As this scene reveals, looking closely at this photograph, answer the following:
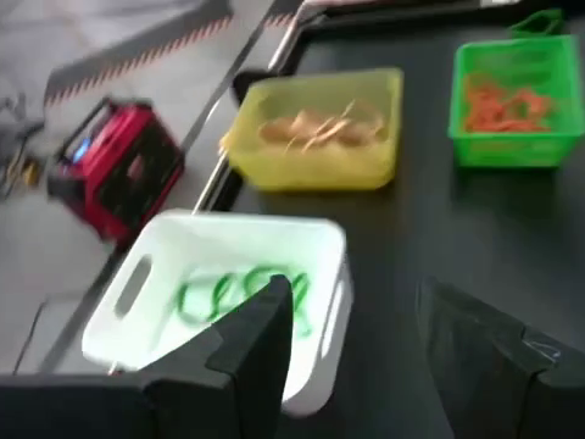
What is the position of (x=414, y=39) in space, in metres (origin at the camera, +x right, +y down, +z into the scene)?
(0.181, -0.265, 0.569)

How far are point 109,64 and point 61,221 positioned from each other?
5.058ft

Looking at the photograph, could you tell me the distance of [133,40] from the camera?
3.140 m

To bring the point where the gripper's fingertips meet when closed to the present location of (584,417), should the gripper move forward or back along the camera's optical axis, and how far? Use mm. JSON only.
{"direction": "back", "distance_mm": 63}

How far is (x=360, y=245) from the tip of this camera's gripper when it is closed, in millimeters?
287

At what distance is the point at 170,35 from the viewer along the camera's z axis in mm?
3002

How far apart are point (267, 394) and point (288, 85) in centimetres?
45.8

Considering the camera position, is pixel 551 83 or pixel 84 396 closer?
pixel 84 396

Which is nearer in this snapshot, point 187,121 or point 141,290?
point 141,290

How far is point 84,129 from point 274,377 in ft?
5.930

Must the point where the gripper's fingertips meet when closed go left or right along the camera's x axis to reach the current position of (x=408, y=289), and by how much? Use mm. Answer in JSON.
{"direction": "right", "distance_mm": 87}

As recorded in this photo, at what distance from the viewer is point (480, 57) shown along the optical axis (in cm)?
43.6

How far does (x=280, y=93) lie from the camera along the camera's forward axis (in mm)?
498

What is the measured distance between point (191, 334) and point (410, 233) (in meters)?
0.229

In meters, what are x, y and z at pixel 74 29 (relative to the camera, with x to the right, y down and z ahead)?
(-1.932, -1.691, 3.653)

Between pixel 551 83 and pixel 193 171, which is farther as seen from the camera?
pixel 193 171

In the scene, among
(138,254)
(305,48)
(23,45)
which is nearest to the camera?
(138,254)

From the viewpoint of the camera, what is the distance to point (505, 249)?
339 millimetres

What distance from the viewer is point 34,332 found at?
1.636m

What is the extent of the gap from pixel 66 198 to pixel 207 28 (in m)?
1.908

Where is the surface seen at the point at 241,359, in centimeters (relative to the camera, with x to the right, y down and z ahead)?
(-0.8, 2.2, 6.3)

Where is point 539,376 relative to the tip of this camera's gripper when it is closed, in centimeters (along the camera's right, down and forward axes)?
(1.8, 0.3, -5.4)

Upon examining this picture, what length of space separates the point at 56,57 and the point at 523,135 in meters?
3.920

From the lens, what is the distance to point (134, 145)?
65.58 inches

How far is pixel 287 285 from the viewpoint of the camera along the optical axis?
9.8cm

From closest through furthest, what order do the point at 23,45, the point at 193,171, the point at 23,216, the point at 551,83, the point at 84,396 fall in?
the point at 84,396, the point at 551,83, the point at 193,171, the point at 23,216, the point at 23,45

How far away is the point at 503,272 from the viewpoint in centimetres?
32.8
